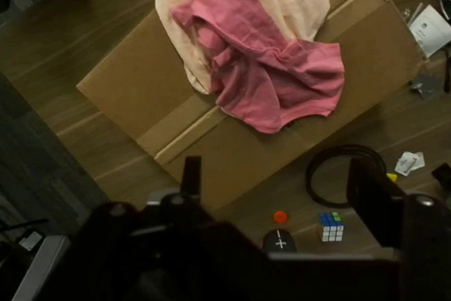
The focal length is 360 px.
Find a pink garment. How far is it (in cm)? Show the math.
Position in the image: (278, 76)
Edges: (172, 9), (332, 110)
Apparent size = sqrt((332 - 172)**2 + (110 - 9)**2) = 189 px
Physical size ~ 30.6 cm
Distance from the camera = focal length * physical size / apparent size = 360 * 30.6 / 189 = 58.3 cm
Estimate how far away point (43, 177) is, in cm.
192.3
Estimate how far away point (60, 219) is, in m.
2.065
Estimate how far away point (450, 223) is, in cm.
11.5
